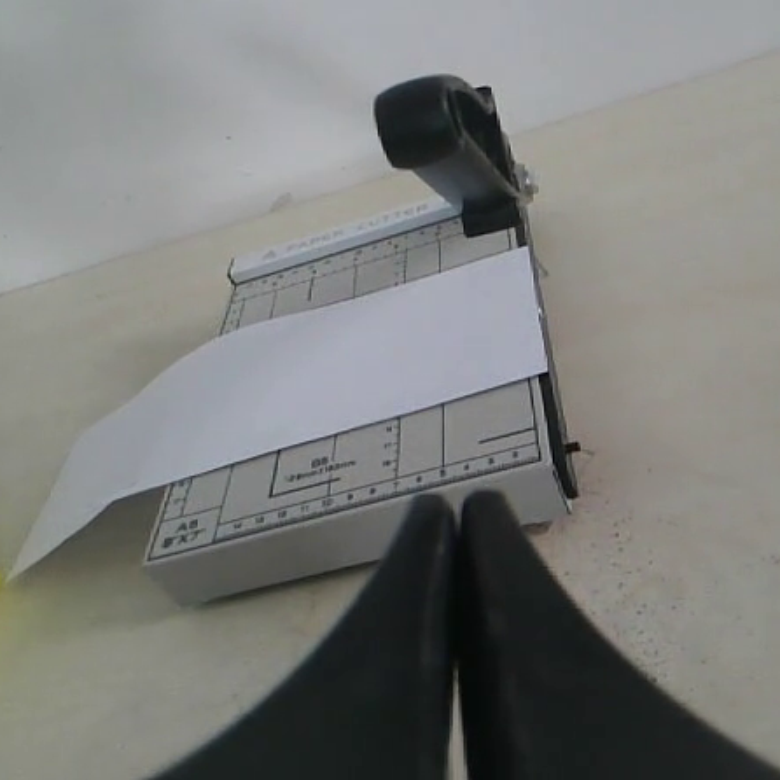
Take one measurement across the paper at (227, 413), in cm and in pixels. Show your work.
True size ~ 25.3 cm
Endpoints: (58, 479), (534, 295)
Size in the image = sqrt((534 - 58)**2 + (479 - 295)**2) = 510 px
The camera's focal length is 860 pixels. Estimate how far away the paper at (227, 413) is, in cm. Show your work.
Distance from the camera = focal length * true size / size in the image = 860 * 25.3 / 510 = 42.7 cm
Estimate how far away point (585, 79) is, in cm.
60.4
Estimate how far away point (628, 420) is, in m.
0.382
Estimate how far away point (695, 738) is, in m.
0.064
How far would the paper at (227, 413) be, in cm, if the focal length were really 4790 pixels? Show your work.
Distance from the camera = focal length * true size / size in the image = 4790 * 25.3 / 510 = 237.6 cm
